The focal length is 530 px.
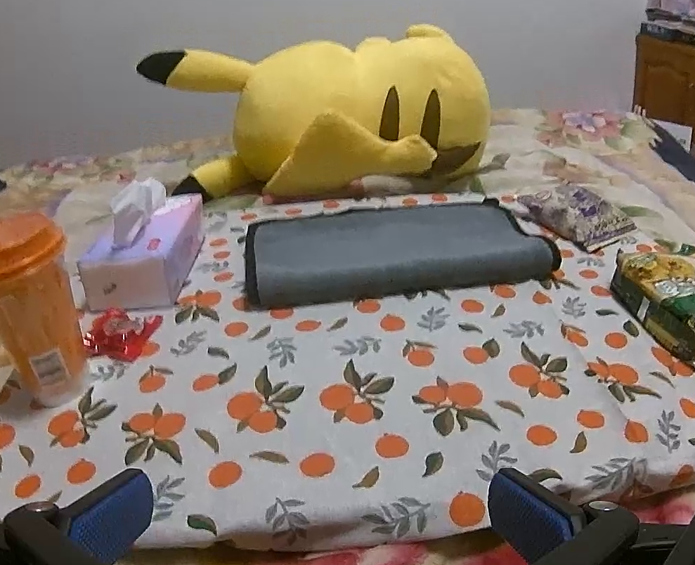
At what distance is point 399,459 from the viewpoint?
0.310 m

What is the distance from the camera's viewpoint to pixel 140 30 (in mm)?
1567

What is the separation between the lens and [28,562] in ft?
0.231

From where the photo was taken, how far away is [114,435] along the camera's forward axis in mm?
332

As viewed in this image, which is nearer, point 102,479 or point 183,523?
point 183,523

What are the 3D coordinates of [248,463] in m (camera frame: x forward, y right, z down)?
(0.310, -0.062, 0.113)

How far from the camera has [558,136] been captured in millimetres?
1030

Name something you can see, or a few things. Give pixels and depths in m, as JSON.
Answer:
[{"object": "orange-print cloth", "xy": [355, 421], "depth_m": 0.342}]

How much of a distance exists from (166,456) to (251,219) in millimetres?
394

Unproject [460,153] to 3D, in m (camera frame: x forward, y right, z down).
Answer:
(0.766, 0.171, -0.198)

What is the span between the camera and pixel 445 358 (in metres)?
0.398

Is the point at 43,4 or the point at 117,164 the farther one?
the point at 43,4

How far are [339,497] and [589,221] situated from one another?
0.463 m

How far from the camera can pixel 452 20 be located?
1680 millimetres

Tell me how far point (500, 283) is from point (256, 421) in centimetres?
27.7

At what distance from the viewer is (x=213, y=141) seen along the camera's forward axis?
1.074 metres

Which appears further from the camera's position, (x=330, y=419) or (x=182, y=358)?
(x=182, y=358)

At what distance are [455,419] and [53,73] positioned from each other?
1.892 meters
